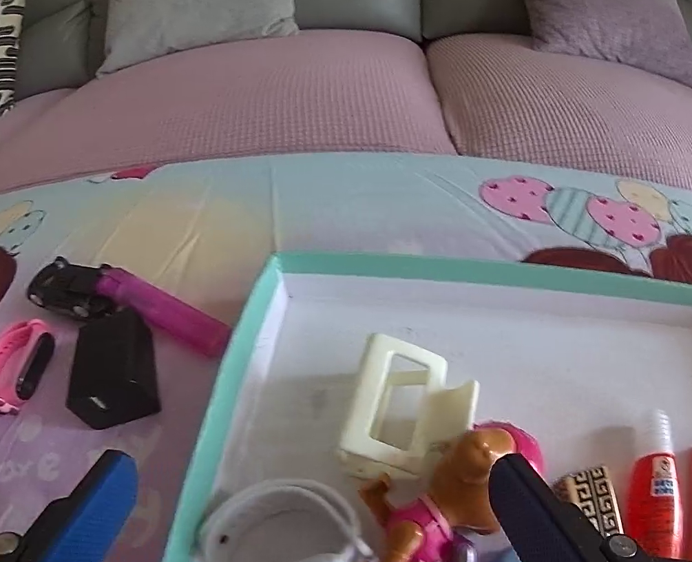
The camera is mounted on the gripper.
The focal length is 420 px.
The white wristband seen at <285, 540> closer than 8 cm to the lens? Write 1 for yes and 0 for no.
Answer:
0
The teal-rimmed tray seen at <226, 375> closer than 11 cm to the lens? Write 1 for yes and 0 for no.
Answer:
0
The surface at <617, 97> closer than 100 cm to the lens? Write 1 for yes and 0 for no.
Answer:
1
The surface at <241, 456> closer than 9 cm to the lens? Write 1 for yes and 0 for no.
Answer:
0
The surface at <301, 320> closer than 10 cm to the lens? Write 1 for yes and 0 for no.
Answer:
0
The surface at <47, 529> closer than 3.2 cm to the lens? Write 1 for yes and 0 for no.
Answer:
0
